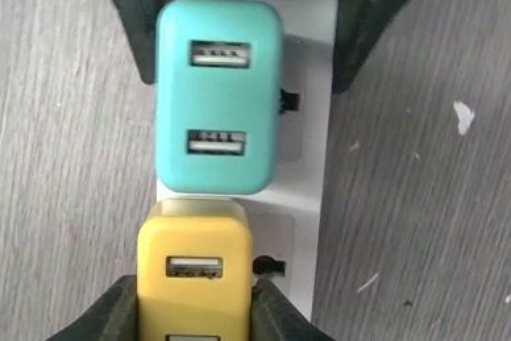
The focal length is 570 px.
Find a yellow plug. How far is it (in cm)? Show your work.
Location: (192, 269)
Edge pixels: (137, 292), (250, 292)
Span in pixels = 250 − 137 = 113 px
Actual span ≈ 2.5 cm
Depth = focal length × actual span / span in pixels = 570 × 2.5 / 113 = 12.6 cm
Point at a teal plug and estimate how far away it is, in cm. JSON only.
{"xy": [219, 96], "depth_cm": 11.7}
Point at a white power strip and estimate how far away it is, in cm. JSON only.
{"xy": [303, 162], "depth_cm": 16.4}
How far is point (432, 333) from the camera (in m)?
0.206
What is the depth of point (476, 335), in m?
0.206
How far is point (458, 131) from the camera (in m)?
0.191
